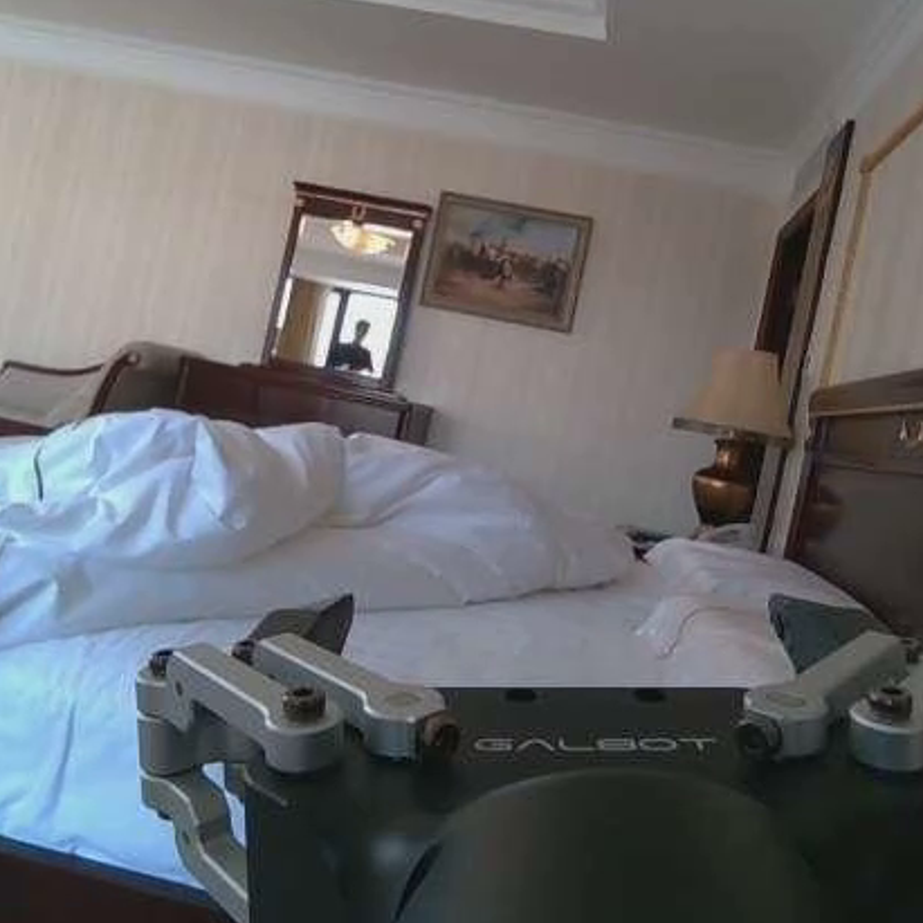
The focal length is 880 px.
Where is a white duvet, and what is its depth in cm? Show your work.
Location: (120, 522)
Edges: (182, 416), (218, 617)
Size in the image = sqrt((218 - 182)^2 + (617 - 416)^2) = 204 px
Actual size ≈ 26.4 cm
Depth = focal length * actual size / size in the image = 880 * 26.4 / 204 = 113.9 cm
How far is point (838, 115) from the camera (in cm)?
349.7
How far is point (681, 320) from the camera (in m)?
4.43
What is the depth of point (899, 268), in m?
2.31
